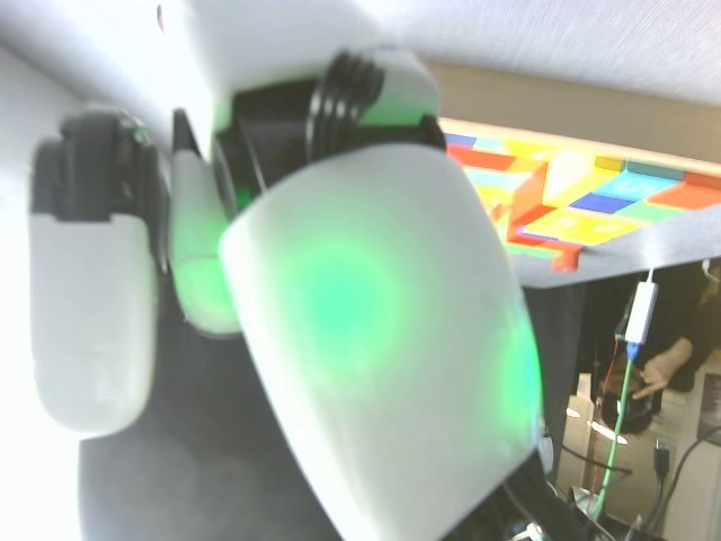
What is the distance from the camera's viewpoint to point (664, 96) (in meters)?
0.157

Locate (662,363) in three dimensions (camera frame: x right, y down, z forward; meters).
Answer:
(0.962, 0.232, 1.100)

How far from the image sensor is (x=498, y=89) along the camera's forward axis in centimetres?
16.5

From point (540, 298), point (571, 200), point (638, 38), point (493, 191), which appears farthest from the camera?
point (540, 298)

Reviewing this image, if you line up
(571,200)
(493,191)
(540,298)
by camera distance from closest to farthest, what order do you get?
(571,200)
(493,191)
(540,298)

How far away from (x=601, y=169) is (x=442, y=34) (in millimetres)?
100

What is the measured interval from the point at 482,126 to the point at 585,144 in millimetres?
50

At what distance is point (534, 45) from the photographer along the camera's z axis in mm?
146

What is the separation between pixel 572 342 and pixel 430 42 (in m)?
1.078

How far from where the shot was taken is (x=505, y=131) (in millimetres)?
167

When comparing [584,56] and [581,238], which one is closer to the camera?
[584,56]

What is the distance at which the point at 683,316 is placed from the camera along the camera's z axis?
3.849 feet

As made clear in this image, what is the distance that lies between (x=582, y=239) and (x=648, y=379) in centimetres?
117.4

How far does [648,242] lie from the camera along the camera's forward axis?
381mm

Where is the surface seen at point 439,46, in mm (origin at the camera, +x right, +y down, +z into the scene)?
(35, -111, 158)

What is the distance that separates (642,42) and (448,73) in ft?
0.257

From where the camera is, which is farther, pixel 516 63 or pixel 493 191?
pixel 493 191

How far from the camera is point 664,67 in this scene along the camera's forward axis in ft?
0.461

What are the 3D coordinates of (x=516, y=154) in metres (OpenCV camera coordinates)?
(0.102, -0.091, 0.236)

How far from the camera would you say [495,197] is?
318 millimetres

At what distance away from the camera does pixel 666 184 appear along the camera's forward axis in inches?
6.82

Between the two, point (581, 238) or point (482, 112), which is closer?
point (482, 112)
